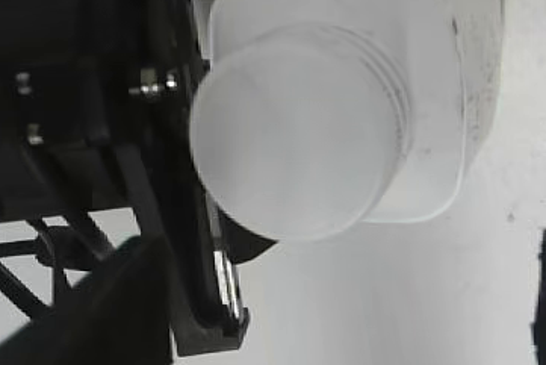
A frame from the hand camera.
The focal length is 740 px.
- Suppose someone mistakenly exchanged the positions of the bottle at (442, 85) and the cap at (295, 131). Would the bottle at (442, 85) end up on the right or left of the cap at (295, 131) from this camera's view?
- left
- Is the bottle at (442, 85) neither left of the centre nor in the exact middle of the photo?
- yes
